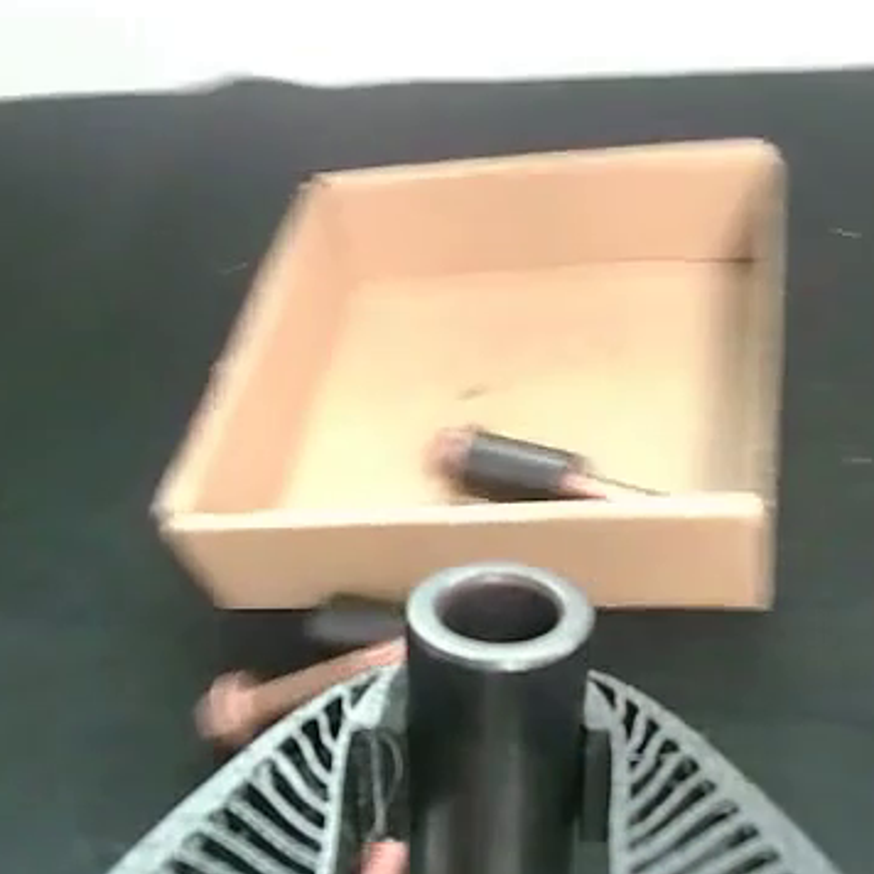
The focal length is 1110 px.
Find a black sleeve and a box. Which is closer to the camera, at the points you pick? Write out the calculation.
Black sleeve: at (497, 752), depth ≈ 11.5 cm
Box: at (725, 234), depth ≈ 37.7 cm
Comparison: 11.5 < 37.7
Closer to the camera: black sleeve
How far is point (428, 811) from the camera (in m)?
0.12
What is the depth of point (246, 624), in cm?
34.3
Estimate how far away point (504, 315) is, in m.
0.39
